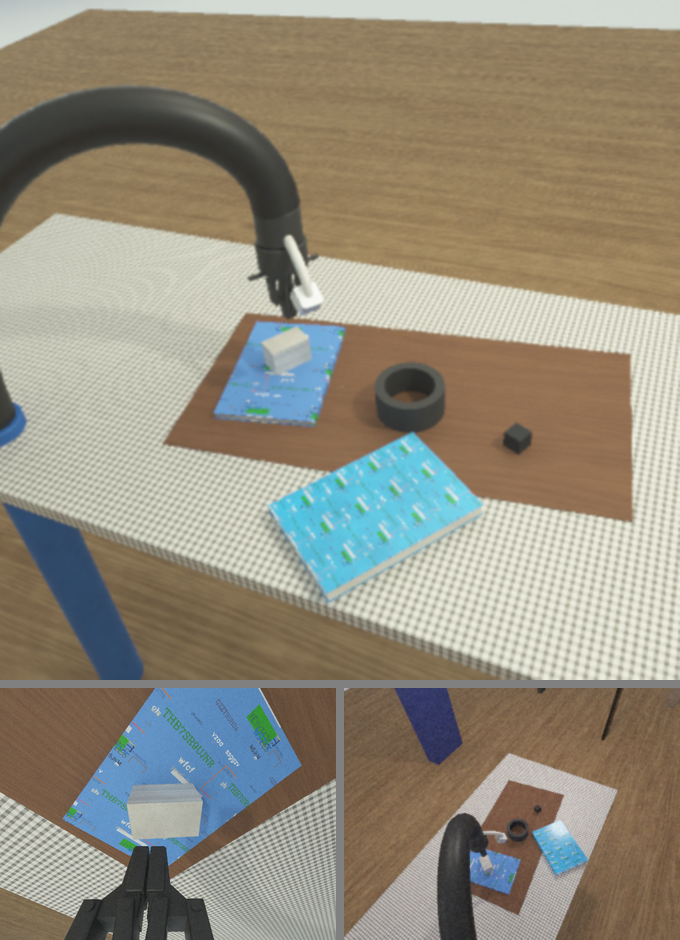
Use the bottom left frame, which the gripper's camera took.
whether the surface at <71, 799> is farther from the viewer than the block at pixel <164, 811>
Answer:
Yes.
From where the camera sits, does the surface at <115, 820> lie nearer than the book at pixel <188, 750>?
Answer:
No.
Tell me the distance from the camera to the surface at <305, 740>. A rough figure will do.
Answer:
6 inches.
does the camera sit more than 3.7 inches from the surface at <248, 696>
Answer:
Yes.
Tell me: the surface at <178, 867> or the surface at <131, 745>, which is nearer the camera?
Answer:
The surface at <131, 745>.
